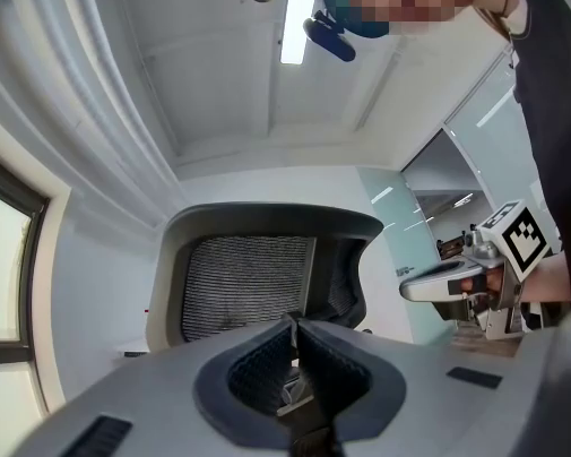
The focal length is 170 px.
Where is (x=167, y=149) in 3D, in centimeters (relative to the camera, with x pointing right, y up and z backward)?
(-146.6, 99.8, -181.8)

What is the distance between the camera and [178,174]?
190.0cm

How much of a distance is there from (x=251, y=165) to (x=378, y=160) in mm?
1874

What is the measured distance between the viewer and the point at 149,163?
37.03 inches

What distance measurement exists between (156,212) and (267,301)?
1.786 m

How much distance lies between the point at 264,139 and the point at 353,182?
1.352 metres

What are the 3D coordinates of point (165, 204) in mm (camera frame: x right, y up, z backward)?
(-1096, 234, -1388)

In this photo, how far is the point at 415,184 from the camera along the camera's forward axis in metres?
2.161

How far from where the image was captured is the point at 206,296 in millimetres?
156

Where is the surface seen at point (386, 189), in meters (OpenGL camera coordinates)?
(1.299, 0.521, -2.005)

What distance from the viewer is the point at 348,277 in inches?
10.50

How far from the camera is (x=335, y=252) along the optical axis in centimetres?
16.7

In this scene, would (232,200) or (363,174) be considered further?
(363,174)

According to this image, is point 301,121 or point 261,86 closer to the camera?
point 261,86

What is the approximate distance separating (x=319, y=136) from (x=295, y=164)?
0.732 metres

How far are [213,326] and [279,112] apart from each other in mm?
2647

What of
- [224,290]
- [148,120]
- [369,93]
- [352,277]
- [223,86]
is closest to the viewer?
[224,290]

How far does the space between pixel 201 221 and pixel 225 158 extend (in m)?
2.264

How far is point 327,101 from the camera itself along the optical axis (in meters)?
2.105

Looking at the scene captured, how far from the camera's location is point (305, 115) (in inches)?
89.87

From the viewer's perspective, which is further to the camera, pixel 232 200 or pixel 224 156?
pixel 224 156

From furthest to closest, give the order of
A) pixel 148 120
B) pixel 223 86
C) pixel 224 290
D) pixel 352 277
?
pixel 223 86
pixel 148 120
pixel 352 277
pixel 224 290

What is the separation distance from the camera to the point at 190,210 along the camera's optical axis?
4.74 inches
